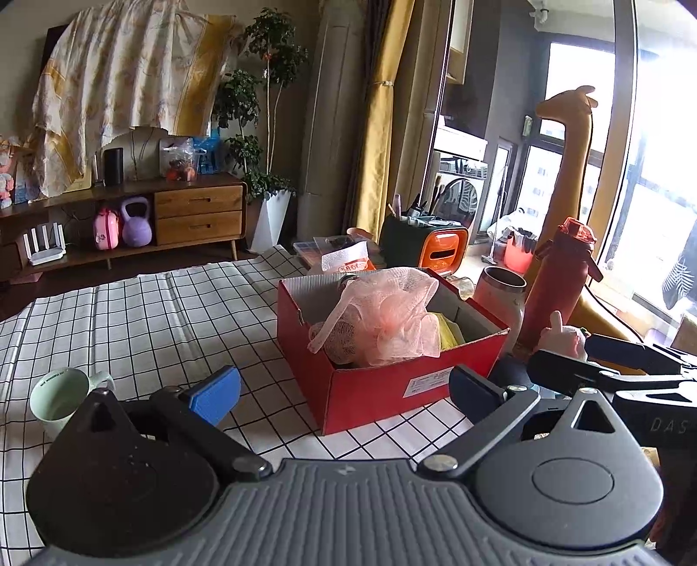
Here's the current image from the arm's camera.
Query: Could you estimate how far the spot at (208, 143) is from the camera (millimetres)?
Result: 1686 mm.
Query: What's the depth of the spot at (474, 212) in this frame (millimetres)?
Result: 2300 mm.
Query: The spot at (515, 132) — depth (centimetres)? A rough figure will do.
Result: 238 cm.
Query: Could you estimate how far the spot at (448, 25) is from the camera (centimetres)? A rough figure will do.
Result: 135 cm.
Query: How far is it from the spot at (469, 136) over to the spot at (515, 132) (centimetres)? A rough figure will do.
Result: 79 cm.
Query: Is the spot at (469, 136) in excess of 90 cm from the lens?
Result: Yes.
